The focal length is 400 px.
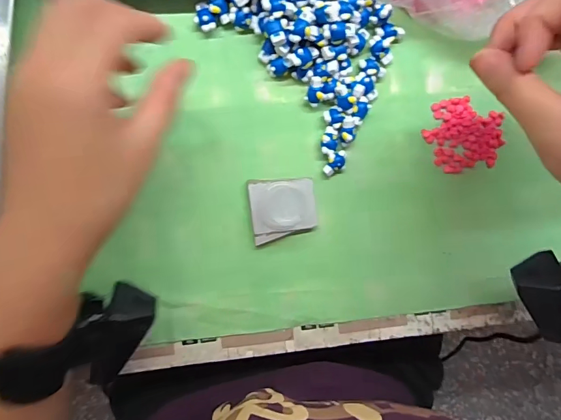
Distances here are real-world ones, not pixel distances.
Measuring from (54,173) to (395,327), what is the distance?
0.27 metres

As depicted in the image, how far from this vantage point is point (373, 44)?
31.0cm

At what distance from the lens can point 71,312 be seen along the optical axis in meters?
0.22

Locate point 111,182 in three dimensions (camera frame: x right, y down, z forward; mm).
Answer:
(-82, -13, 193)

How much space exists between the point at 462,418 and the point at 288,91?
1.15 meters

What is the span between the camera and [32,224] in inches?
7.18

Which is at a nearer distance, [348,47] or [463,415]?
[348,47]

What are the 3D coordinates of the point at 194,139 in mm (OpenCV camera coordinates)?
(-65, -54, 303)

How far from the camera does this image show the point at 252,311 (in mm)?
311

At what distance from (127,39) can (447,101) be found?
0.806ft

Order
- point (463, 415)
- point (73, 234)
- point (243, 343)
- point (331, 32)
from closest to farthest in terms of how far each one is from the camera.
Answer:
1. point (73, 234)
2. point (331, 32)
3. point (243, 343)
4. point (463, 415)

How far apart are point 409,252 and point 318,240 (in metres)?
0.08

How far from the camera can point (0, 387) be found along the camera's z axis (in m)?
0.21

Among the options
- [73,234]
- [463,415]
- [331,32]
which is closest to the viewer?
[73,234]

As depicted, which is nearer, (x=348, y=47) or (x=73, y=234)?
(x=73, y=234)

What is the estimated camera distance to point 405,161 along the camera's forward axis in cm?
32.5

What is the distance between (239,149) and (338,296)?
0.14 m

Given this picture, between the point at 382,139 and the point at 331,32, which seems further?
the point at 382,139

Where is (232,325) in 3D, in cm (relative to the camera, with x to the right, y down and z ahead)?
(-3.8, 9.1, 31.5)

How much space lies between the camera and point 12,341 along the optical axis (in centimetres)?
20.5

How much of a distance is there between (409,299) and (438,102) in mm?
163

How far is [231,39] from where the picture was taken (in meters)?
0.31

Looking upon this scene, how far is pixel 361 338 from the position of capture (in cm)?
32.8
